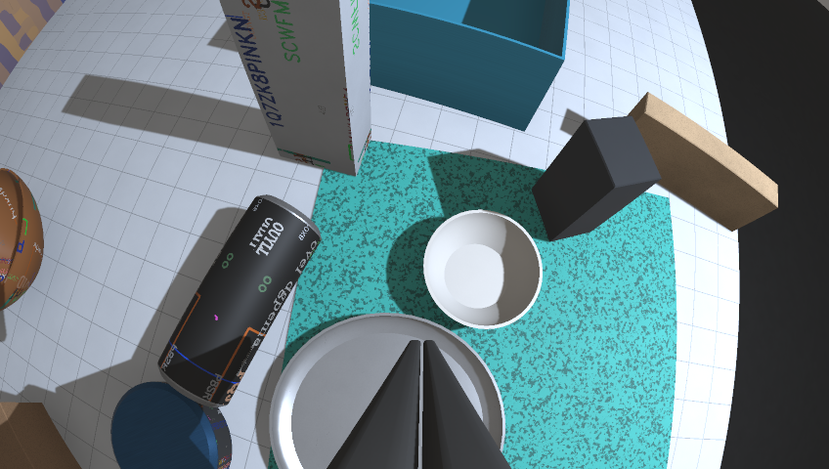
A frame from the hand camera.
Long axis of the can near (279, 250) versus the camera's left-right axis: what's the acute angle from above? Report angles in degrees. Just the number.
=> 63
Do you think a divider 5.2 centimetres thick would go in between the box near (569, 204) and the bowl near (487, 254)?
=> no
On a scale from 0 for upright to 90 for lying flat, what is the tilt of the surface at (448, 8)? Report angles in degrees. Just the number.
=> 90
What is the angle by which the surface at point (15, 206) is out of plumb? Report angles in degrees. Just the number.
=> 38
